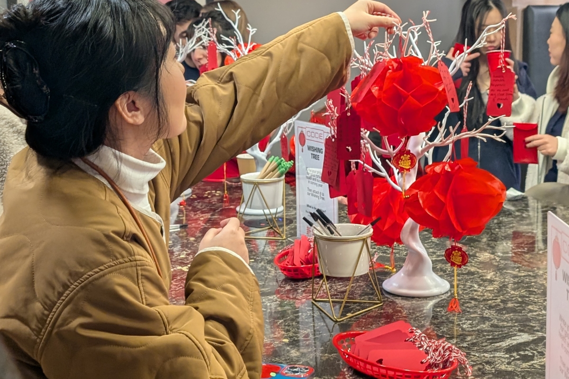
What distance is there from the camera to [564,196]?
6.99 ft

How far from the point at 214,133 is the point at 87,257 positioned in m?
0.48

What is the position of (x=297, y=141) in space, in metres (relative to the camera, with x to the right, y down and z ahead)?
(0.03, -0.13, 1.60)

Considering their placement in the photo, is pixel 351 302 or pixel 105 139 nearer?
pixel 105 139

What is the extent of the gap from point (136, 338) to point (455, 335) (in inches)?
25.2

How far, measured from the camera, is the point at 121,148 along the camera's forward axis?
30.7 inches

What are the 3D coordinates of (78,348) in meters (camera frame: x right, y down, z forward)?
(-0.22, 0.17, 0.63)

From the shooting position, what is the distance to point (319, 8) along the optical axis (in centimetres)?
405

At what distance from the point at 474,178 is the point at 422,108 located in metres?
0.16

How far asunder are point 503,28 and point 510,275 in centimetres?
58

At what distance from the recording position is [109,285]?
640 millimetres

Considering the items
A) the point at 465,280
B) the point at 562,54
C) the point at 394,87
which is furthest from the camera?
the point at 562,54

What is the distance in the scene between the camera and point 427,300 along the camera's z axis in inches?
48.4

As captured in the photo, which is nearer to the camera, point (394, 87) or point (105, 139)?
point (105, 139)

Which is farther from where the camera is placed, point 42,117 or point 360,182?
point 360,182

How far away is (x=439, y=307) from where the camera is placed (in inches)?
46.8

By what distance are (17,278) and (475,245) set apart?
4.15ft

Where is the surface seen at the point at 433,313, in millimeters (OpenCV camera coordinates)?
(297, 248, 1159)

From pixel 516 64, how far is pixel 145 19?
9.46 ft

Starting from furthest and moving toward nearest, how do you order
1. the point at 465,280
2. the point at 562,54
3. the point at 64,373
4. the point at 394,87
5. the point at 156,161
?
the point at 562,54 → the point at 465,280 → the point at 394,87 → the point at 156,161 → the point at 64,373

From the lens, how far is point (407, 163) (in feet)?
3.73

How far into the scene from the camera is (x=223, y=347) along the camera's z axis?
747mm

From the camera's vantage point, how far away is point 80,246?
0.65m
